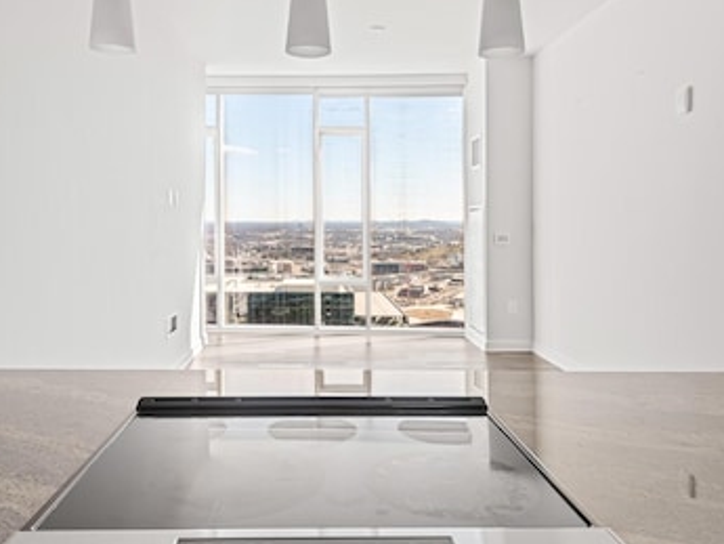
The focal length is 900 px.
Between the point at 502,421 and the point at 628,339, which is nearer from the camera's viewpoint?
the point at 502,421

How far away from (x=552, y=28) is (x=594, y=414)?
18.0 ft

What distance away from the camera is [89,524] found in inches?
39.0

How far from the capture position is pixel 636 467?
124cm

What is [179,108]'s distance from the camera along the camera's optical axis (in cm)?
659

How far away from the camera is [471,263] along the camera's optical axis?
862cm

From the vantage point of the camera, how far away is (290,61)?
798 cm

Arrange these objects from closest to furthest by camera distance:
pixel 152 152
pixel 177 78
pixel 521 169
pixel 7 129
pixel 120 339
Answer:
pixel 7 129
pixel 120 339
pixel 152 152
pixel 177 78
pixel 521 169

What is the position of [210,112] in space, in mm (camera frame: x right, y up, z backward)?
(-1499, 1581, -8770)

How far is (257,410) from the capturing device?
1578 mm

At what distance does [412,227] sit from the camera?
29.4ft

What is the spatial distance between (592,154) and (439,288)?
3.09 m

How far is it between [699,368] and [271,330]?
17.0 feet

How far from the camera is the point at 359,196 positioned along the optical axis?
892 cm

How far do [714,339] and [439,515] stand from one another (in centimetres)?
364

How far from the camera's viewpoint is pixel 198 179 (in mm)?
7759

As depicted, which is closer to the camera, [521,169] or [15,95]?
[15,95]

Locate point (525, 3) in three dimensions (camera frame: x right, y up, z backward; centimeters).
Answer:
(105, 172, -573)

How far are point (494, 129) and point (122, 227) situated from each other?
4157mm

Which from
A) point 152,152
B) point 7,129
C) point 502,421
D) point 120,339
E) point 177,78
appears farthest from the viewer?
point 177,78

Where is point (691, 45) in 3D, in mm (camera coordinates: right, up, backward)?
(1655, 1143, -4543)

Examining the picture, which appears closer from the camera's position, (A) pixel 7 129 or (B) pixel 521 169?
(A) pixel 7 129

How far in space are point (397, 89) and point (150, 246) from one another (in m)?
4.07
